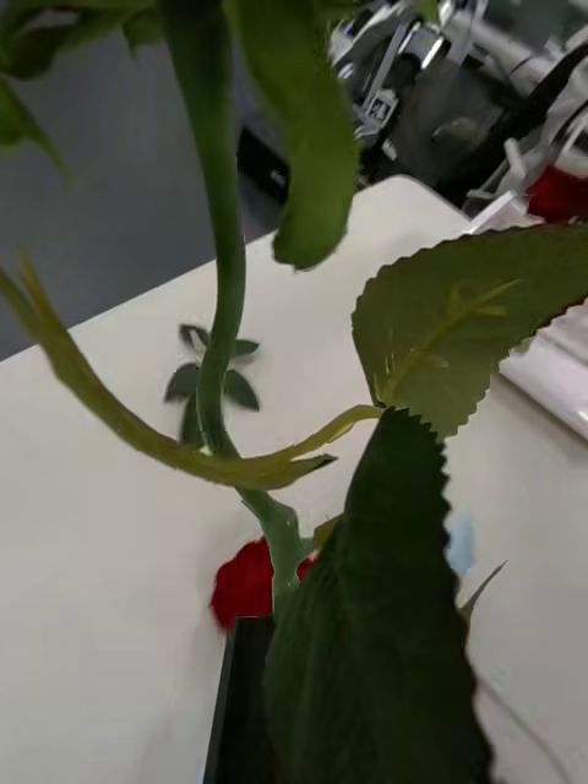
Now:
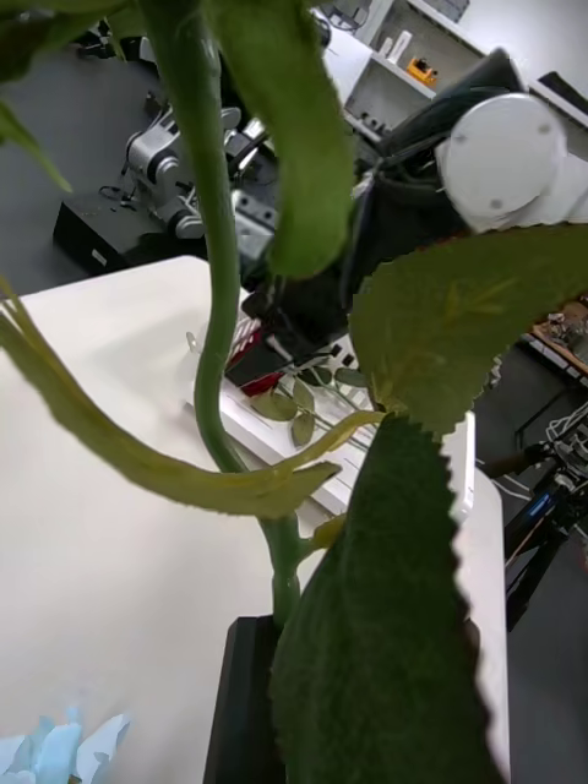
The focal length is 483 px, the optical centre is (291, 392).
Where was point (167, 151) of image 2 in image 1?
[346, 60]
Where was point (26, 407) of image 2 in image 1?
[312, 319]
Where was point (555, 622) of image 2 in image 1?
out of view
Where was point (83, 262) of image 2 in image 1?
[265, 186]
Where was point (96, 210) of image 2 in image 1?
[273, 131]
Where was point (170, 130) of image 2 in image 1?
[349, 36]
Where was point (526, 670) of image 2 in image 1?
out of view
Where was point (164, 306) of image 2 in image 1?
[389, 230]
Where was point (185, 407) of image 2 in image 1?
hidden
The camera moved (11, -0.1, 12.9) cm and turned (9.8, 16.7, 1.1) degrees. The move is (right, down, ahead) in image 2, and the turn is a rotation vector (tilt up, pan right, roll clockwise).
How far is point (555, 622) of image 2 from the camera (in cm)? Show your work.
Same point in image 1: out of view, so can't triangulate
Depth: about 212.9 cm
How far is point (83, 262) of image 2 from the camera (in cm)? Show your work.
Same point in image 1: (265, 186)
Lens distortion: small
With the camera's turn undone = (265, 186) rotated by (-9.8, -16.7, -1.1) degrees = (120, 271)
Parallax in x = 120 - 83 = 37 px
Pixels from centre = 120 - 291 = -171 px
Depth = (focal length * move right - pixels from centre * move ahead) / parallax = (483 * 11 - (-171) * 12.9) / 37 = (5313 - (-2205.9)) / 37 = 7518.9 / 37 = 203.2 cm
